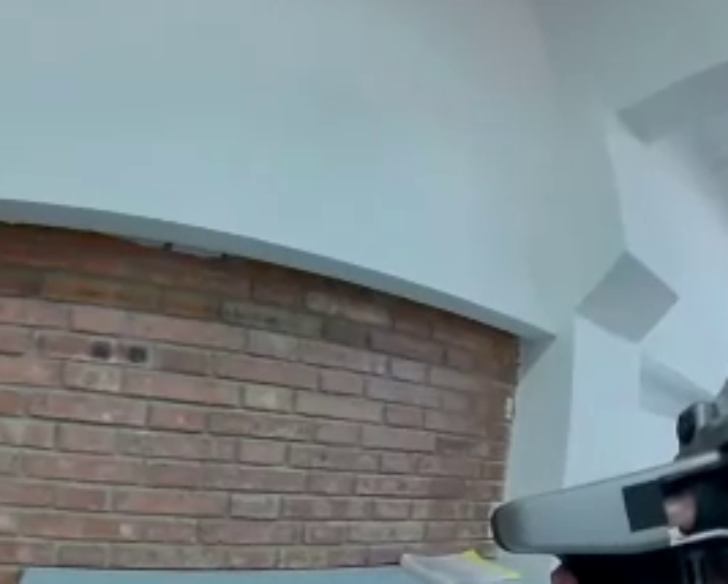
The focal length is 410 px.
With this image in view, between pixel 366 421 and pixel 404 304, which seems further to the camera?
pixel 404 304

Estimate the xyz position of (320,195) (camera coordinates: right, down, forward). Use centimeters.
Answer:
(-8.3, -19.6, 86.9)

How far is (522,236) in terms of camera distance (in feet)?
3.925

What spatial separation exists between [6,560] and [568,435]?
1.367m

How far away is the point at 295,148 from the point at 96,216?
16.13 inches

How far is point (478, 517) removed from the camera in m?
1.076

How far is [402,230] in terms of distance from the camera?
96.0 cm

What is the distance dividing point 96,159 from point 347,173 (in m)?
0.490

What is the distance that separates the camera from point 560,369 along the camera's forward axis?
116.3 centimetres

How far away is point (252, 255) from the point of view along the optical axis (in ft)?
2.731

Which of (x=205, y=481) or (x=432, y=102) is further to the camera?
(x=432, y=102)

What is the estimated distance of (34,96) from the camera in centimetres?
62.6

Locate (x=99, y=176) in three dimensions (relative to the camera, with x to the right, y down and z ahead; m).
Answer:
(-0.434, -0.231, 0.649)

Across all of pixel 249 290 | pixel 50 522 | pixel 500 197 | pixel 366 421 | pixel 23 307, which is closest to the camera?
pixel 50 522

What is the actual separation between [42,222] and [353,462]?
0.824m

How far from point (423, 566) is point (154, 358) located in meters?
0.792

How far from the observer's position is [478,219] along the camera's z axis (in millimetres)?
1108

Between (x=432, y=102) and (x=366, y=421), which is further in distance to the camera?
(x=432, y=102)

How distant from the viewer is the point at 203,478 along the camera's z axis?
710 millimetres

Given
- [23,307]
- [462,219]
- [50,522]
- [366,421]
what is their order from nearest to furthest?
[50,522], [23,307], [366,421], [462,219]

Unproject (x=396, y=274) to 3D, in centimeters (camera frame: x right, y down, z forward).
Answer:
(6.9, -3.8, 92.2)

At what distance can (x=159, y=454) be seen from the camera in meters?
0.680

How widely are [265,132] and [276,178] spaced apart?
105mm
